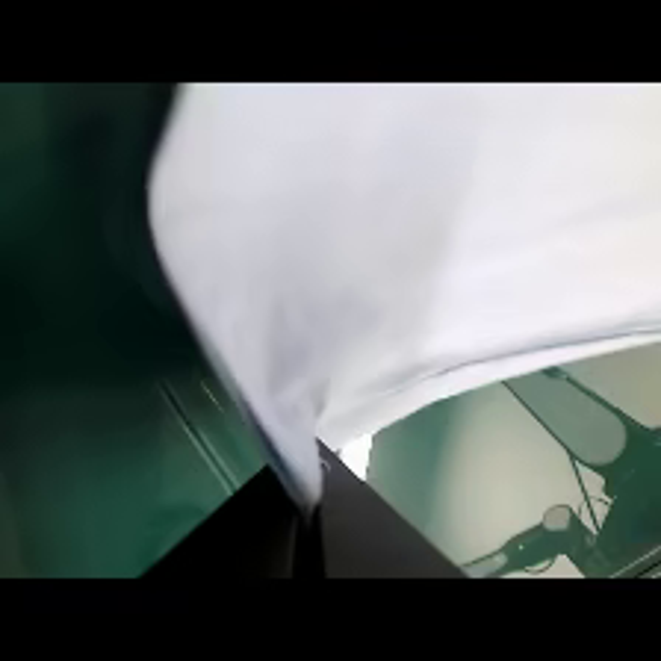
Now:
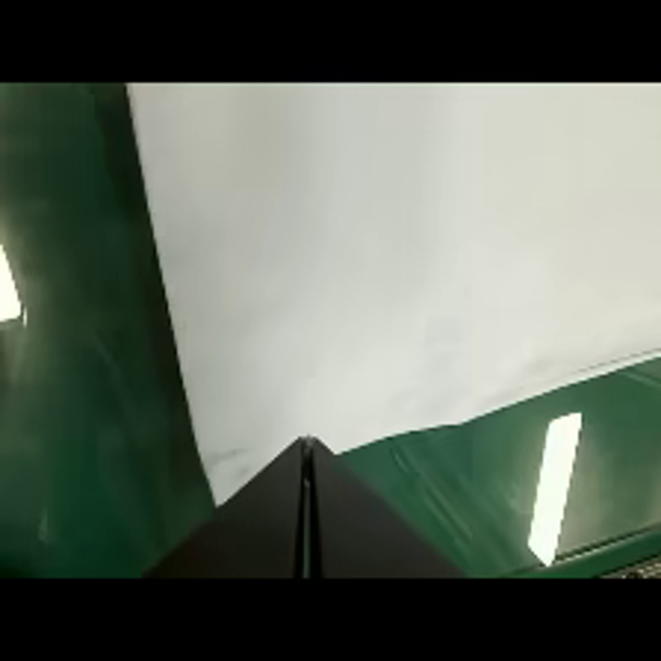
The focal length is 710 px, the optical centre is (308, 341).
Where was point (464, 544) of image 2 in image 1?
out of view
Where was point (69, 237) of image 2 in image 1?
out of view
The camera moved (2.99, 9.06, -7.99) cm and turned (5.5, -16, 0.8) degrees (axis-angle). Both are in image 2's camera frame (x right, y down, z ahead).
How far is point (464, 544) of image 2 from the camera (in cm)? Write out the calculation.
In image 1: out of view, so can't triangulate
Estimated depth ~ 37.1 cm
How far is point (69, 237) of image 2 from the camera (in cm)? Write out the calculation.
In image 1: out of view, so can't triangulate
Estimated depth ~ 23.7 cm
